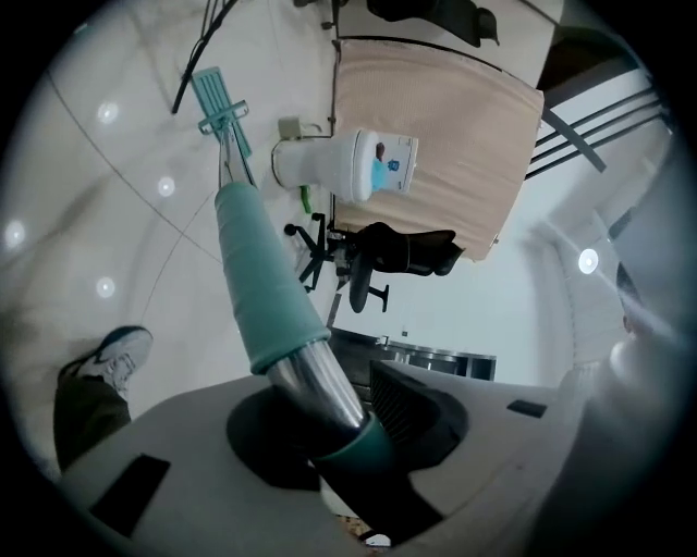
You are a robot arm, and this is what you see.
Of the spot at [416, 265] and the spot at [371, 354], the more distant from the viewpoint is the spot at [371, 354].
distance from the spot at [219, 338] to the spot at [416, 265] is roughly 143.5 cm
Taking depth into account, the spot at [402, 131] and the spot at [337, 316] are 257.8 cm apart.
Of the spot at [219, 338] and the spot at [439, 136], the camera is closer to the spot at [219, 338].
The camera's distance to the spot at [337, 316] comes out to 272.4 cm.
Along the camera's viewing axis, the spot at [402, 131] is 102.1 cm out.
